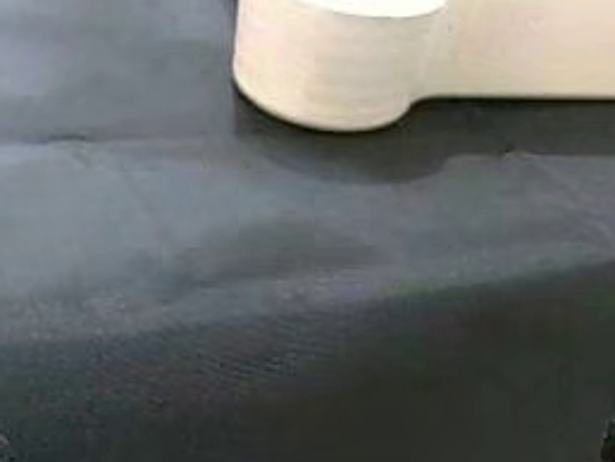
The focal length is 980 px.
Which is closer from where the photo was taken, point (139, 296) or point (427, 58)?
point (139, 296)

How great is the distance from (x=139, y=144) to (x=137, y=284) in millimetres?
59

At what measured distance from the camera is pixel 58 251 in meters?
0.220

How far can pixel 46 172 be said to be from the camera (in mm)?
243

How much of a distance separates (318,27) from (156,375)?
11.1cm

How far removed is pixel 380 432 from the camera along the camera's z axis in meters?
0.237

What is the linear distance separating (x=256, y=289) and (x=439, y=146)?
90 mm

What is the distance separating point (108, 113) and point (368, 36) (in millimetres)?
74

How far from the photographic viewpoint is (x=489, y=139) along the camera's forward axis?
29.7 cm

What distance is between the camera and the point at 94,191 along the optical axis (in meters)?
0.241

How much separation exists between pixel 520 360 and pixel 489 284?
2.2 cm

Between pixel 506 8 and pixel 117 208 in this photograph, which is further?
pixel 506 8

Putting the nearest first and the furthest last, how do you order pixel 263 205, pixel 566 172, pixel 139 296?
pixel 139 296 < pixel 263 205 < pixel 566 172

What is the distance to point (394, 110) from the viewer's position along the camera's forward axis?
11.28 inches

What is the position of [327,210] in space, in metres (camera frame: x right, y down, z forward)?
(0.005, -0.005, 0.254)

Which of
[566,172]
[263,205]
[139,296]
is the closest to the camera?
[139,296]

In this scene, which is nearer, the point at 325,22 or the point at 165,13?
the point at 325,22

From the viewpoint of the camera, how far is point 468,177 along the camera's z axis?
0.278 meters

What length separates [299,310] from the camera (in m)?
0.225

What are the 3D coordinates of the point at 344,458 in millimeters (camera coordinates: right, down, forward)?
(9, 57, 235)

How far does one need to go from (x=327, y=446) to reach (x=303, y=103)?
102 mm

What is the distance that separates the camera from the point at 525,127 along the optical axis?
0.308m

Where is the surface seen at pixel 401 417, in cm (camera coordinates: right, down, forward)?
(2.3, 4.7, 23.7)
